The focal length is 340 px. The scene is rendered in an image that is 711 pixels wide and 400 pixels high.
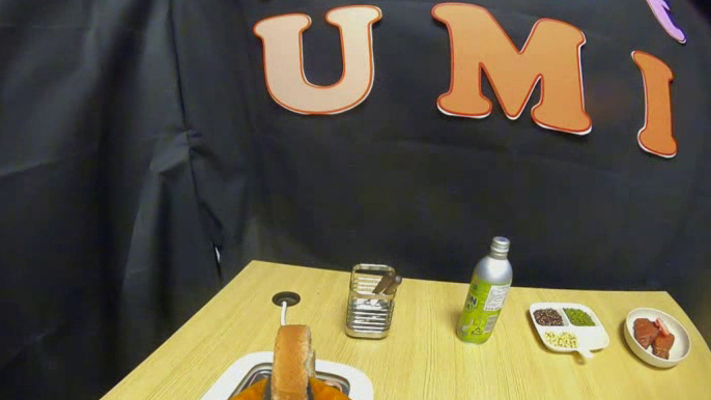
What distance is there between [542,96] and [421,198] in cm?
40.5

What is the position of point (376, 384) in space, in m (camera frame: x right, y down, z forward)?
(0.040, 0.283, 0.398)

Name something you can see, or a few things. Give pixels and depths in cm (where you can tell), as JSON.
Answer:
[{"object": "desk", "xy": [446, 384], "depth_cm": 40.3}, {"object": "mesh holder", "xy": [369, 304]}, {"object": "bread slice", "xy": [291, 373]}, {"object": "white toaster", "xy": [228, 377], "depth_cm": 21.6}]

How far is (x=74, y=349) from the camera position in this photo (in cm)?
48.3

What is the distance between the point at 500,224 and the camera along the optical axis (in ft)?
2.46

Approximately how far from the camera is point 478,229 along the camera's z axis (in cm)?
76.8

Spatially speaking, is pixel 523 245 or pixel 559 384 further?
pixel 523 245

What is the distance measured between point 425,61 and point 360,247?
21.39 inches

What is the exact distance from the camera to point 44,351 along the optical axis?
15.98 inches

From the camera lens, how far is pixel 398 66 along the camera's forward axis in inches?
27.97

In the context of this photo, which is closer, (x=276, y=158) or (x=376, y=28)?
(x=376, y=28)

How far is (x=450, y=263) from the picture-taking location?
2.646 feet

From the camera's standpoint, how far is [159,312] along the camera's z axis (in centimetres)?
74.8

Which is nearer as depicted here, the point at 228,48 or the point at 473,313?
the point at 473,313

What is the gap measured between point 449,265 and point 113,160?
2.805ft

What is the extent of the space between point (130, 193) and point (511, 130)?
899 mm

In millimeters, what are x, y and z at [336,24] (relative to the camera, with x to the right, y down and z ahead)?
(-22, -485, 713)

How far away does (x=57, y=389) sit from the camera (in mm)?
409
